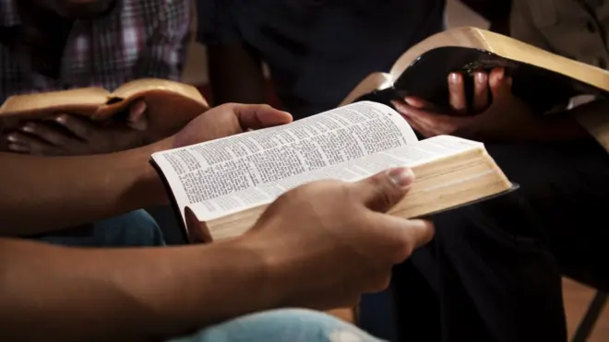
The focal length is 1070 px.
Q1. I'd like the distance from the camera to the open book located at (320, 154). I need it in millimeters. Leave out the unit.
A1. 759

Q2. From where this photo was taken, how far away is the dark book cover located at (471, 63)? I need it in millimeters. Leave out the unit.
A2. 874

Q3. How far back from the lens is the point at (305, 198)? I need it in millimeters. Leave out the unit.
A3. 680

